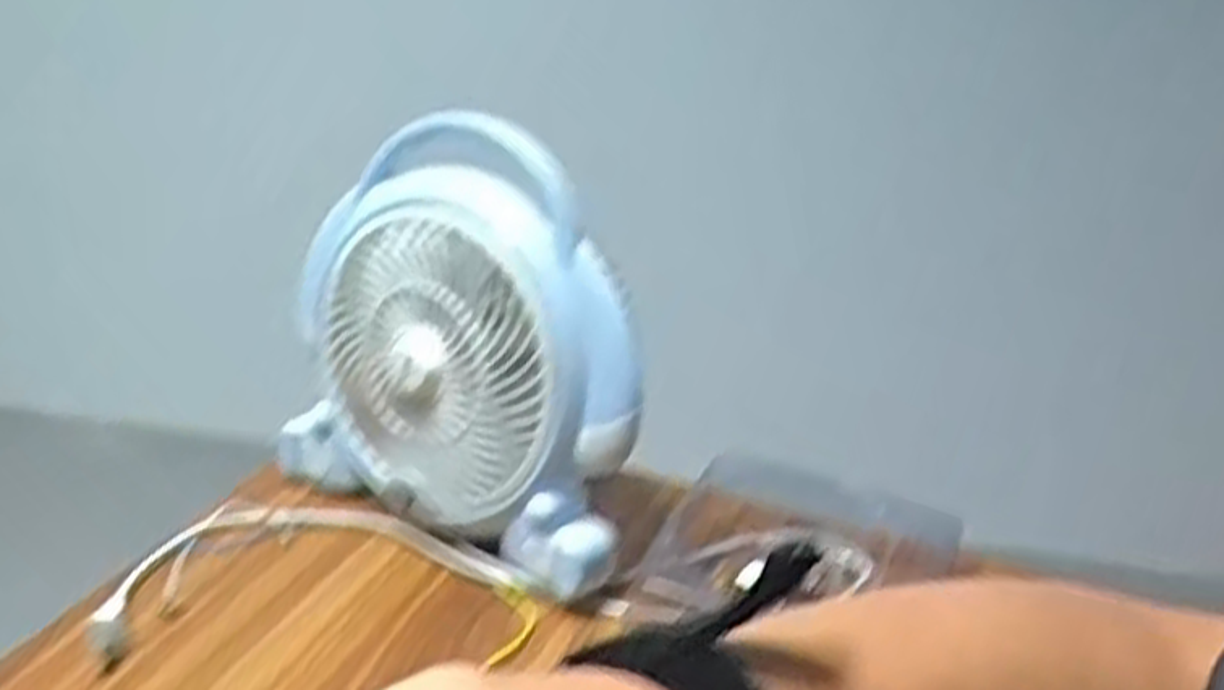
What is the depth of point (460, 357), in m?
0.742
